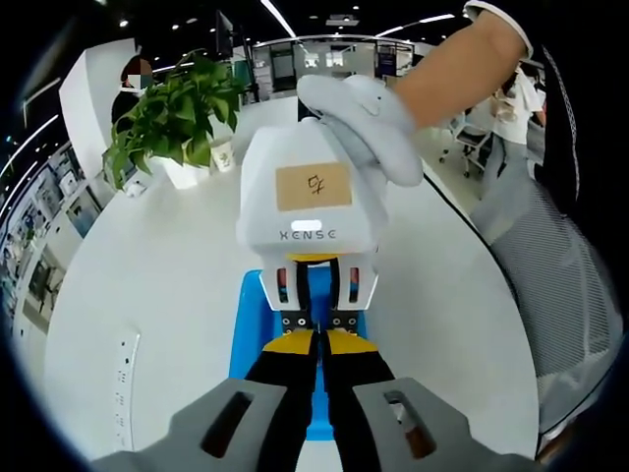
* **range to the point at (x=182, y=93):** 263 mm
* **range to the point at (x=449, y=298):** 223 mm
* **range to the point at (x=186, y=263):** 296 mm
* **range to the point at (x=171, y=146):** 308 mm
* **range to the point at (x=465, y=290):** 226 mm
